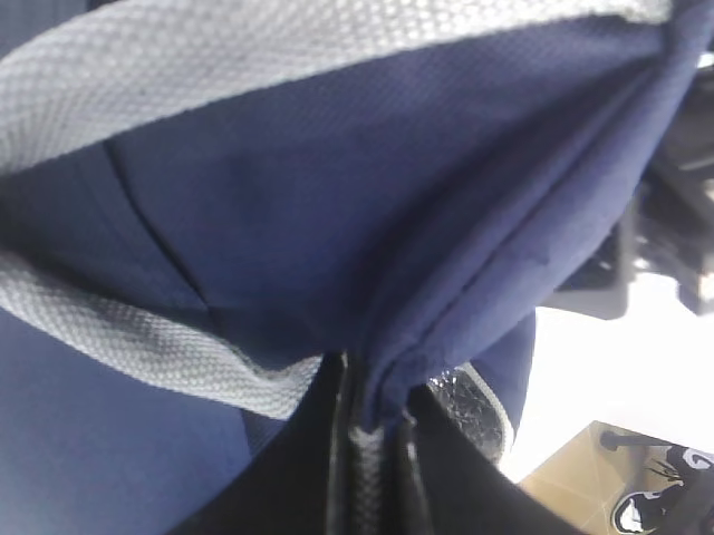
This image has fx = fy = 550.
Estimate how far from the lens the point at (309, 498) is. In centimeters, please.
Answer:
6.7 cm
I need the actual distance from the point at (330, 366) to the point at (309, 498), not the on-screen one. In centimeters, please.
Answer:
4.2 cm
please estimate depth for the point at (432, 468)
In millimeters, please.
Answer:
75 mm
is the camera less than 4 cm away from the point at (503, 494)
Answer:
nope
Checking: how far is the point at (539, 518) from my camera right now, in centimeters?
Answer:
6.3 cm
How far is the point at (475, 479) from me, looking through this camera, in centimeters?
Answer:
7.2 cm
